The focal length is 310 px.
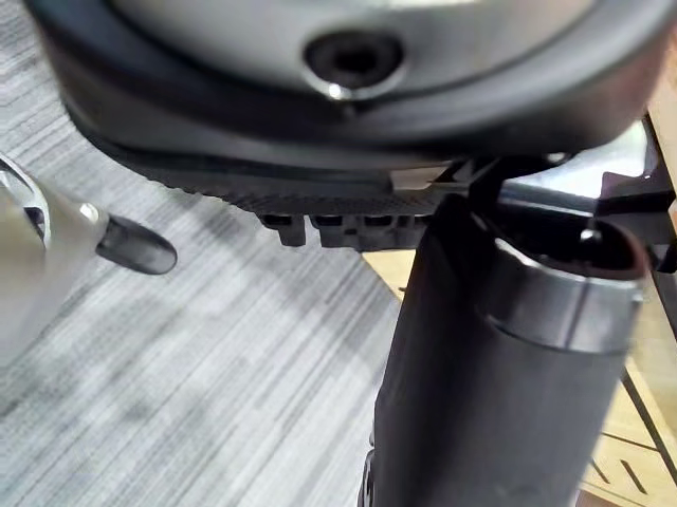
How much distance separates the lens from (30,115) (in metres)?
0.49

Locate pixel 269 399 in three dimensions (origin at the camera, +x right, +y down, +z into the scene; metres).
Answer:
(-0.175, 0.268, 0.657)

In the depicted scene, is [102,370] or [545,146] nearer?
[545,146]

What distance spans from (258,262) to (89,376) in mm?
333

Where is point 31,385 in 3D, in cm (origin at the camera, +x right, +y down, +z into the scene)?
(-50.3, 17.8, 48.3)

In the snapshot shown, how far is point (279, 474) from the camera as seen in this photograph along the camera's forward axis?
26.72 inches

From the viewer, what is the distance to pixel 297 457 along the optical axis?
700 millimetres

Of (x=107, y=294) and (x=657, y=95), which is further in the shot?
(x=107, y=294)

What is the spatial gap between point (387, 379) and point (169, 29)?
0.245 feet

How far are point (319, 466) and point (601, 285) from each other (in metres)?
0.83

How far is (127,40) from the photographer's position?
0.133 ft

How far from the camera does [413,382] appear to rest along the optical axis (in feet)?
0.20

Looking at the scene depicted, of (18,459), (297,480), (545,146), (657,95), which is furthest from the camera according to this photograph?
(297,480)

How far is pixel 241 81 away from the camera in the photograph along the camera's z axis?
0.04 m

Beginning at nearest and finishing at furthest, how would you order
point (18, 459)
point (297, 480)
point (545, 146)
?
point (545, 146) < point (18, 459) < point (297, 480)

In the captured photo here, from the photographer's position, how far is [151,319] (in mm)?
557

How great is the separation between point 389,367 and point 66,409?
26.40 inches

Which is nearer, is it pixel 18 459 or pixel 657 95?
pixel 657 95

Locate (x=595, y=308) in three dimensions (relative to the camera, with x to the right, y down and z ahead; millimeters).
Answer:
(33, 5, 43)

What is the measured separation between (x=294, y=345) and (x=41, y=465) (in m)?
0.45

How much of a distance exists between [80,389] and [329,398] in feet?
1.52

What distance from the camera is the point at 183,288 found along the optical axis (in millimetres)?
579

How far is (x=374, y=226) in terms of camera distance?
10.7 centimetres
